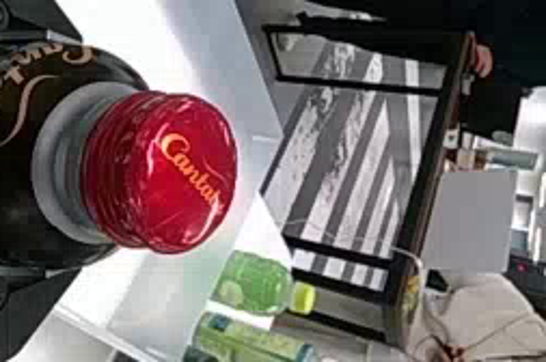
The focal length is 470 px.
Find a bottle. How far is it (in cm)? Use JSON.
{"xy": [257, 289], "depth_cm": 49.5}
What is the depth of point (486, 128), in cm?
185.9
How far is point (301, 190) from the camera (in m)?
3.167
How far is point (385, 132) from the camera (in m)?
5.053
